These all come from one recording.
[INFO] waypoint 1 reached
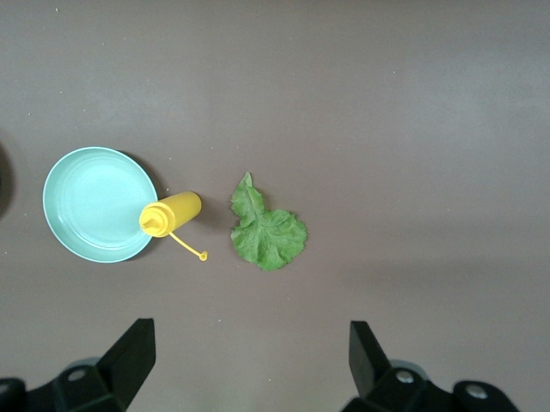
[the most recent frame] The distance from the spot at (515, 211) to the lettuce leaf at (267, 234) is 16.5 inches.
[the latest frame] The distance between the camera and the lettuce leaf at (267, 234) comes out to 22.5 inches.
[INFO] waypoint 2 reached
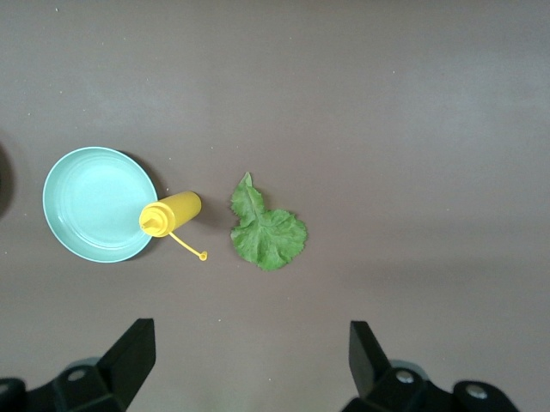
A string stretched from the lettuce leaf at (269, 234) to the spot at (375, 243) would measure 7.2 inches.
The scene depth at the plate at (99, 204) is 22.7 inches.
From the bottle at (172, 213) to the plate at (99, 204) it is 8.7 inches.
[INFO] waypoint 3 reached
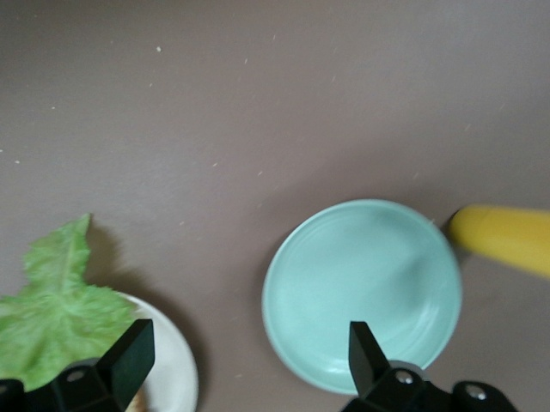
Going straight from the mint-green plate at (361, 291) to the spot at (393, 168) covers 5.3 inches.
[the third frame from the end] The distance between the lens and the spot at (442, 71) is 20.5 inches.
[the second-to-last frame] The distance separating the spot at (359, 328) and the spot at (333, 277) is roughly 18.2 inches.
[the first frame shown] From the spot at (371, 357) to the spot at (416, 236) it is 19.6 inches.
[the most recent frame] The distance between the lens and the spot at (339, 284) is 13.8 inches.
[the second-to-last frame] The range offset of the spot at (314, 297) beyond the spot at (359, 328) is 18.1 inches.
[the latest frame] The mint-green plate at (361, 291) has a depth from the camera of 13.8 inches.
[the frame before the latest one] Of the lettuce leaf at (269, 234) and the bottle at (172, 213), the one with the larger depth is the lettuce leaf.
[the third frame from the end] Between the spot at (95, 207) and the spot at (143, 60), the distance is 10.3 inches.
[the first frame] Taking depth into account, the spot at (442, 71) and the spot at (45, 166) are 26.8 inches apart.
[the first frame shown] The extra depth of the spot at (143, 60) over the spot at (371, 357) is 16.5 inches.
